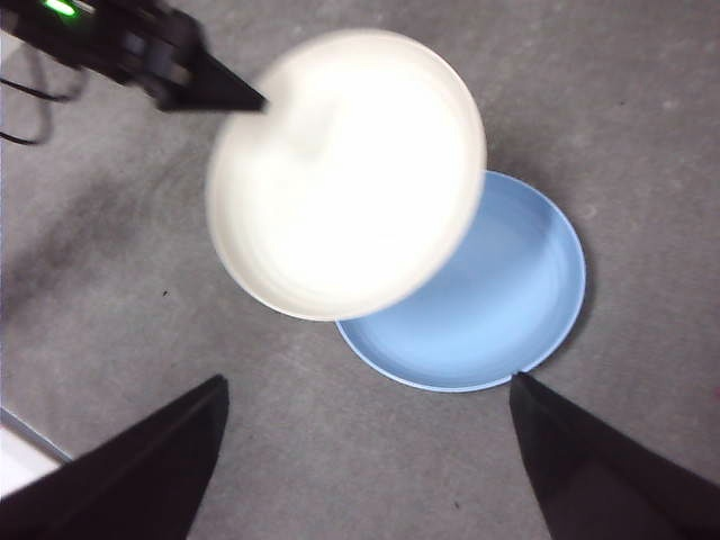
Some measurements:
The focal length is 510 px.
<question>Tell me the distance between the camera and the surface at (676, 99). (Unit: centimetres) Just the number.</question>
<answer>46.7</answer>
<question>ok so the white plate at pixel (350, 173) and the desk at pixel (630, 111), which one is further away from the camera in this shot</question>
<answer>desk</answer>
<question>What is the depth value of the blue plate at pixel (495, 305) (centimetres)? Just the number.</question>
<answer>40.2</answer>
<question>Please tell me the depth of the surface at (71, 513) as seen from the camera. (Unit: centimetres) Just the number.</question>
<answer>6.9</answer>
